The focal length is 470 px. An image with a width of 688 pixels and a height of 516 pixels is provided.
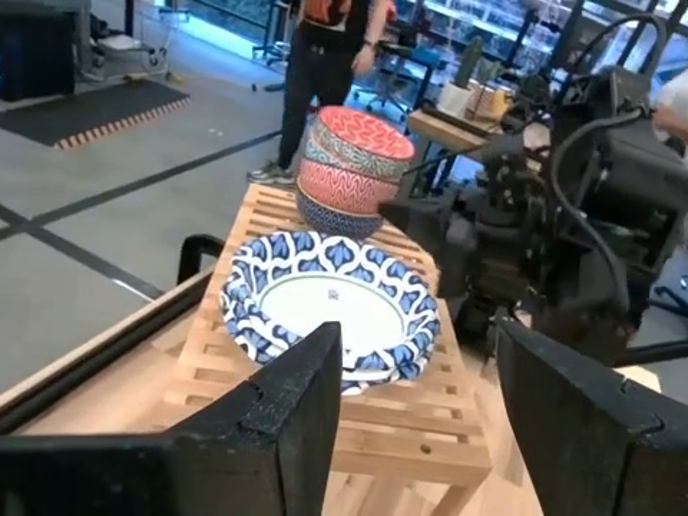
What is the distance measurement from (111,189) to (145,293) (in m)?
0.930

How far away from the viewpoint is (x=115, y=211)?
2.501 m

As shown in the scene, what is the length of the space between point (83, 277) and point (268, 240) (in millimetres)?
1886

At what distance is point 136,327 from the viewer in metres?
0.608

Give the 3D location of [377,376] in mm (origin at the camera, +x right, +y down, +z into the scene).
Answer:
(25, 87, 340)

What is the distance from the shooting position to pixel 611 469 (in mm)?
60

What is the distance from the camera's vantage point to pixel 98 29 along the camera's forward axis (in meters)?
4.433

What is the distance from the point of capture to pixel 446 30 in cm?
427.2

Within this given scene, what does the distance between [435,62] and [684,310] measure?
115.90 inches

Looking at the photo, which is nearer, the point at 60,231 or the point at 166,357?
the point at 166,357

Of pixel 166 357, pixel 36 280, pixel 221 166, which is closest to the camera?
pixel 166 357

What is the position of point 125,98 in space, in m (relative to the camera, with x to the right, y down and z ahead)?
(-1.772, -1.303, 3.911)

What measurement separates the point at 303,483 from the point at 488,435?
2.028 ft

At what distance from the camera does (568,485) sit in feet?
0.236

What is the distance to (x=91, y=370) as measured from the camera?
1.793 ft

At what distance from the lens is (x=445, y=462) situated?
0.355 m

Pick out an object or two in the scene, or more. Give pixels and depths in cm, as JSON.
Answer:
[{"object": "table", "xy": [443, 132], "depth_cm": 208.8}, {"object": "wide blue-and-white bowl", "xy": [328, 304], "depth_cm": 44.9}]

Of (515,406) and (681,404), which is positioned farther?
(515,406)
